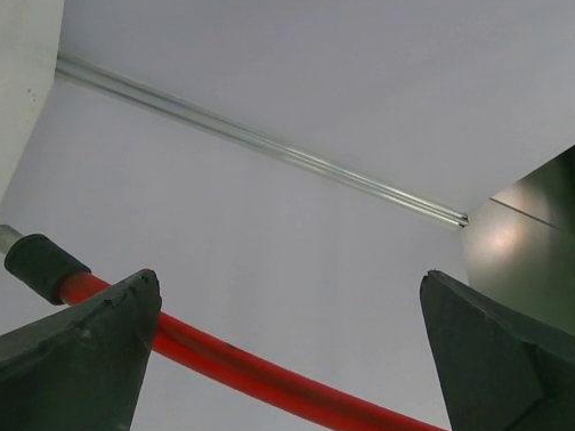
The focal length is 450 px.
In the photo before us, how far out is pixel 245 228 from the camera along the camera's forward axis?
78.6 cm

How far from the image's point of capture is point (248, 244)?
77.1 centimetres

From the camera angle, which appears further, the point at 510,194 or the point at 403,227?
the point at 510,194

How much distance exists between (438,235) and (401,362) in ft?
1.16

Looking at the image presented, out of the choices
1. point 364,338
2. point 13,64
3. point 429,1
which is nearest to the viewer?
point 13,64

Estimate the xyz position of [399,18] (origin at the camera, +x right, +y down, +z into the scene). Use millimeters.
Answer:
(167, -293, 662)

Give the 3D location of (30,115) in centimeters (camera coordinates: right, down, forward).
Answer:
(-32.1, -12.5, 56.0)

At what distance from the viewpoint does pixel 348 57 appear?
72.3 cm

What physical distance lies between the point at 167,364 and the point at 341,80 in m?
0.53

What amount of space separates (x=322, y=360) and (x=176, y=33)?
22.71 inches

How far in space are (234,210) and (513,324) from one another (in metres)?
0.71

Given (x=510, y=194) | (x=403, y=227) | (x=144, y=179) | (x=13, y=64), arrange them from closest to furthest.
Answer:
1. (x=13, y=64)
2. (x=144, y=179)
3. (x=403, y=227)
4. (x=510, y=194)

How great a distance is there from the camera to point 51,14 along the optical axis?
1.671 feet

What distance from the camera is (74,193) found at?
665mm

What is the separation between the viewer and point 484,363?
99mm

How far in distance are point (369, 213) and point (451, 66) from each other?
0.35 meters

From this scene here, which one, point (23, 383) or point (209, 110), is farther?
point (209, 110)

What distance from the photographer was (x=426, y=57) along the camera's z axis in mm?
716

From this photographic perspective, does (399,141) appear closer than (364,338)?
No

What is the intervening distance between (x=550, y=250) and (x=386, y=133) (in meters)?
0.86

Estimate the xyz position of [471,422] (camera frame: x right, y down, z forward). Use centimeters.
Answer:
(4.5, 5.1, 10.7)

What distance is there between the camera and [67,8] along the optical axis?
673mm

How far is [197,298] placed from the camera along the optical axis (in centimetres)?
68.1
